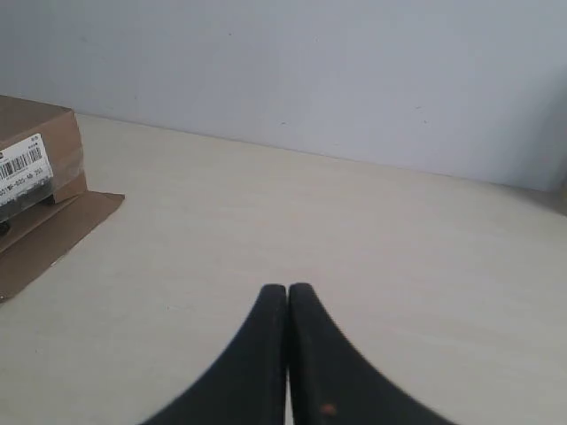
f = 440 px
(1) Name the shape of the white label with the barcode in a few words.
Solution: Roughly rectangular.
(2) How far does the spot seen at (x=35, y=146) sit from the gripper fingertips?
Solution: 37.0 cm
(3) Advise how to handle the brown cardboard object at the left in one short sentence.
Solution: Grip it gently by its sides so the cardboard isn't crushed.
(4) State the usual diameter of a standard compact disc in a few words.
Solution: About 12 centimetres.
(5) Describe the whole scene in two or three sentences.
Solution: A pale, mostly bare surface stretches out in front of a plain light grey background. At the left edge is part of a brown cardboard object with a white barcode label, and a dark pointed gripper is at the bottom centre.
